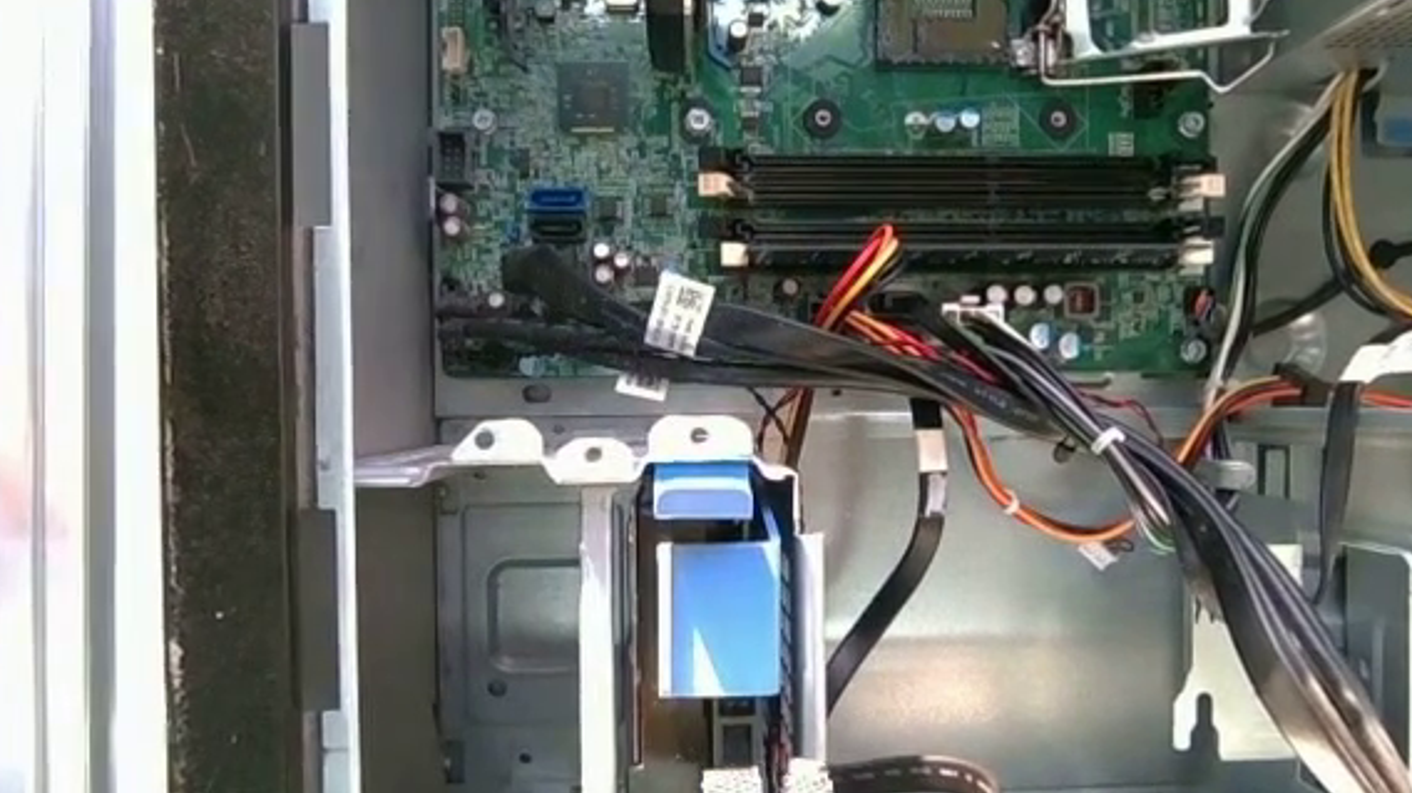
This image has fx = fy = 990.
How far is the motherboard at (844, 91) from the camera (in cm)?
31.1
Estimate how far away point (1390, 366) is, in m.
0.235
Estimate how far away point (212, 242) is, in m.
0.147
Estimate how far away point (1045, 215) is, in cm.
30.9
